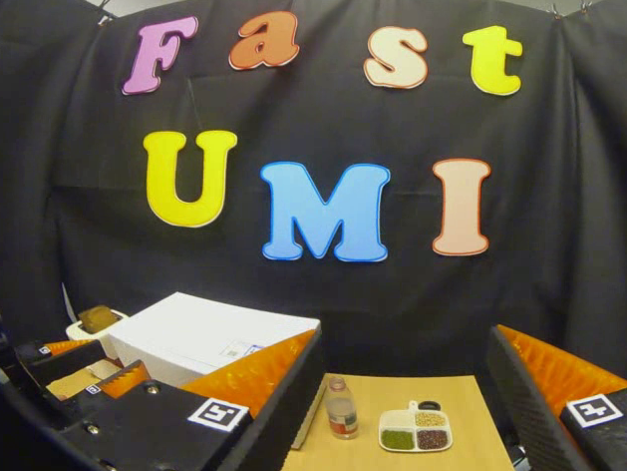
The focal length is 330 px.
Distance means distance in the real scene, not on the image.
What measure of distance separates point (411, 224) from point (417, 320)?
297 millimetres

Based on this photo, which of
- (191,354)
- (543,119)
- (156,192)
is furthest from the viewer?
(156,192)

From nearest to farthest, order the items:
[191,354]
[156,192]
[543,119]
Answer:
[191,354], [543,119], [156,192]

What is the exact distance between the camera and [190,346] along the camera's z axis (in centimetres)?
57.0

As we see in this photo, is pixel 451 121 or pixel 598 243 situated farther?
pixel 451 121

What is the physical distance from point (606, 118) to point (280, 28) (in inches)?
40.86

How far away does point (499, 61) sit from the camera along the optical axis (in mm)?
723

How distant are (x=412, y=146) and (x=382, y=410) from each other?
0.755 metres

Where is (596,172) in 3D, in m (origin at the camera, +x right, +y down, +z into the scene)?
(0.724, -0.174, 0.575)

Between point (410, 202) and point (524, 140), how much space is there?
0.391 metres

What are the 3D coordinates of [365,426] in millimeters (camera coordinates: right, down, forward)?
(75, 485, 592)

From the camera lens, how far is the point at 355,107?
0.792 meters

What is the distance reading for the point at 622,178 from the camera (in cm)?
50.3

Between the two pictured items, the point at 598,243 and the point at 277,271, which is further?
the point at 277,271

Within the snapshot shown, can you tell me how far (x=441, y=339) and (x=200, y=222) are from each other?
0.763 meters

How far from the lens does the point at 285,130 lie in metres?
0.825

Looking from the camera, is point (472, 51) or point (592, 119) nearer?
point (592, 119)

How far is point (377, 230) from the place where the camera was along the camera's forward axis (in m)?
0.802

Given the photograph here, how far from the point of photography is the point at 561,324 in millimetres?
644

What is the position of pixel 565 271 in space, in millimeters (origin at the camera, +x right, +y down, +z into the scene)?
(650, 133, 650)

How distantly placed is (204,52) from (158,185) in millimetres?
491

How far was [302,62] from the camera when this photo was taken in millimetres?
805

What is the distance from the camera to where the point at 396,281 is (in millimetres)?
804
